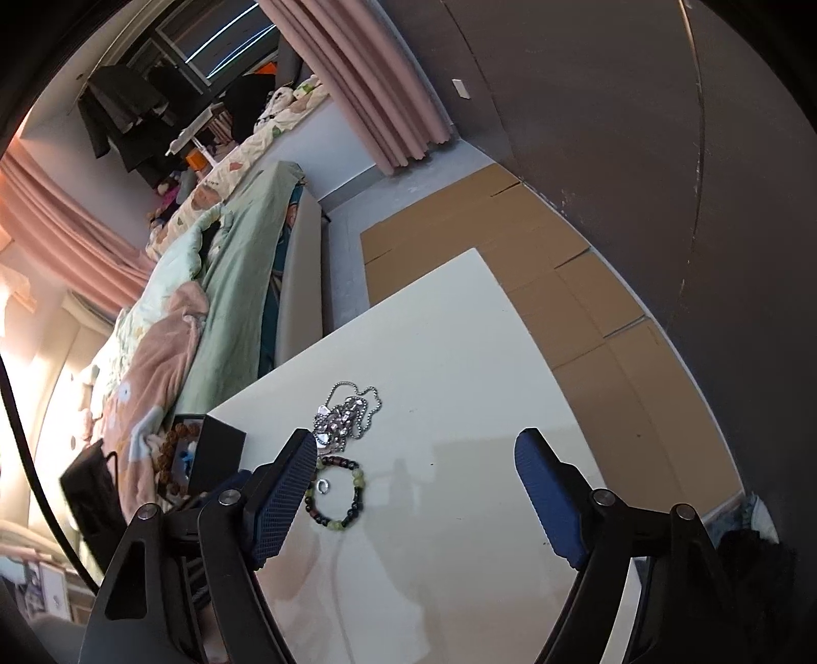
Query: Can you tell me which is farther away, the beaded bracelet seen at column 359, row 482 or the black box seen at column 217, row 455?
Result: black box
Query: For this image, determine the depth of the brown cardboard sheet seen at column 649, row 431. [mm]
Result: 473
